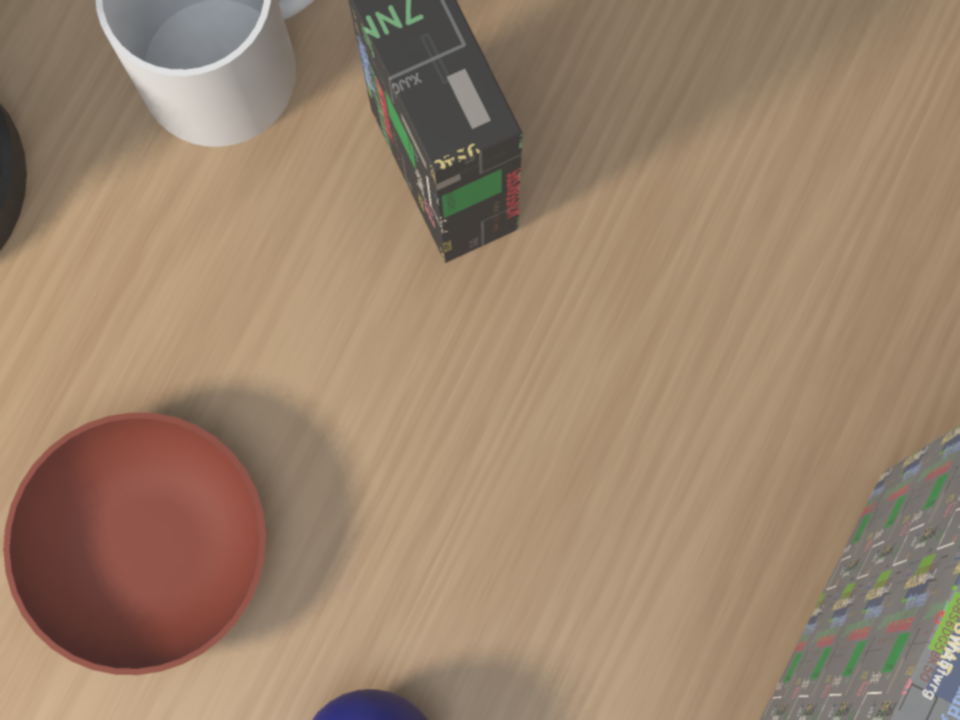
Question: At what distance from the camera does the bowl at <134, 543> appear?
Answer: 89.6 centimeters.

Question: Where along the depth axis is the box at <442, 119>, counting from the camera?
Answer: 77.3 centimeters.

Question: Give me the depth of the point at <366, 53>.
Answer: 82.5 centimeters.

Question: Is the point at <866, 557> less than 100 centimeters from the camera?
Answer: Yes.

